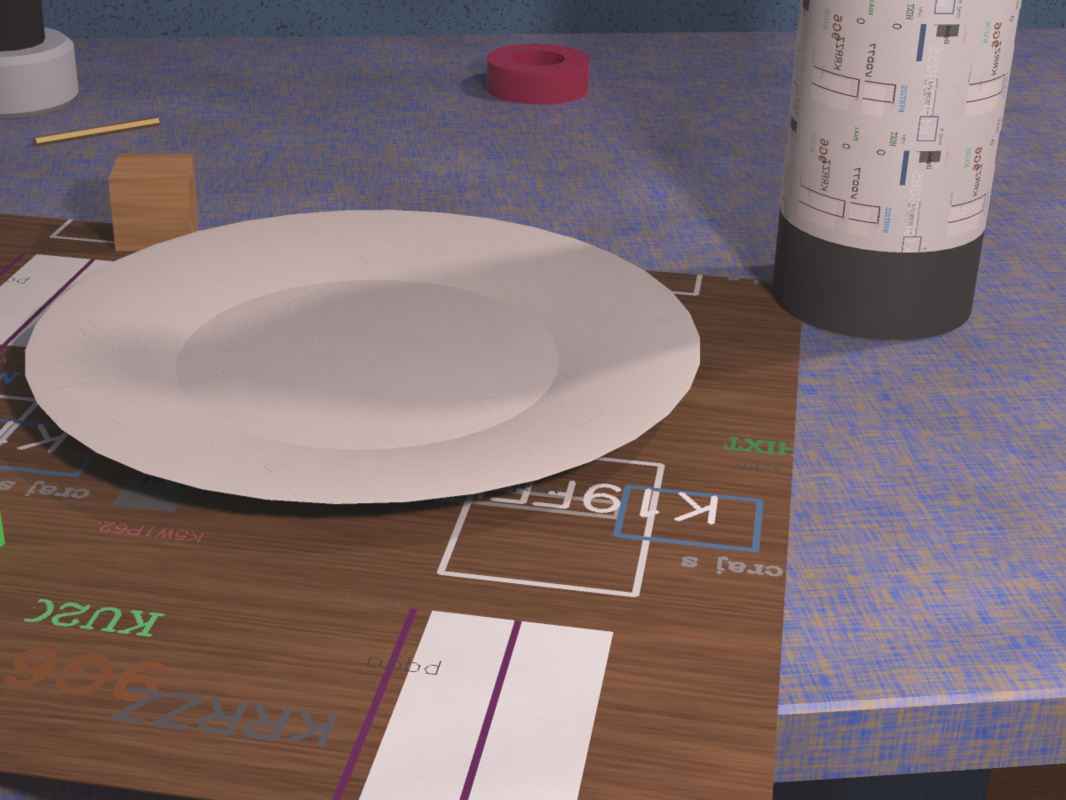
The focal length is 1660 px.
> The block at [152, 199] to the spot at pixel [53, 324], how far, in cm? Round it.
11 cm
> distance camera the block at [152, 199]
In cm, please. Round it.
76 cm
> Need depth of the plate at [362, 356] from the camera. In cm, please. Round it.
67 cm
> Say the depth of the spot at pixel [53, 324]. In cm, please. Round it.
66 cm
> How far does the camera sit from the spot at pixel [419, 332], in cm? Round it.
69 cm
